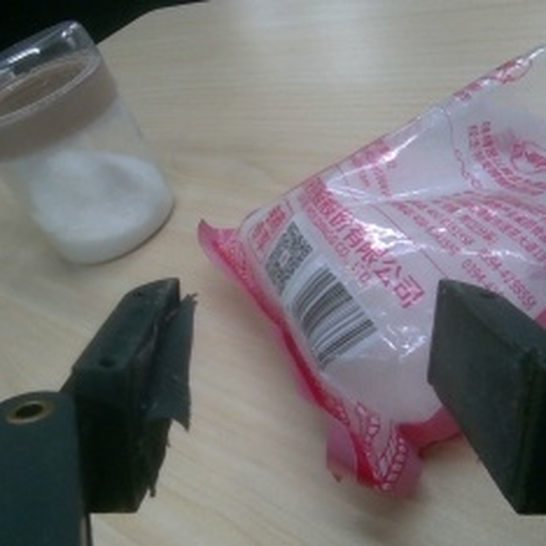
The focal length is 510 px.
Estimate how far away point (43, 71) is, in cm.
25.8
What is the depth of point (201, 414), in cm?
19.6
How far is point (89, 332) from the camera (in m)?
0.253
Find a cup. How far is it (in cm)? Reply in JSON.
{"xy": [45, 122], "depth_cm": 23.6}
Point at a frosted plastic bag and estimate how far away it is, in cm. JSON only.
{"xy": [507, 197], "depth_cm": 16.1}
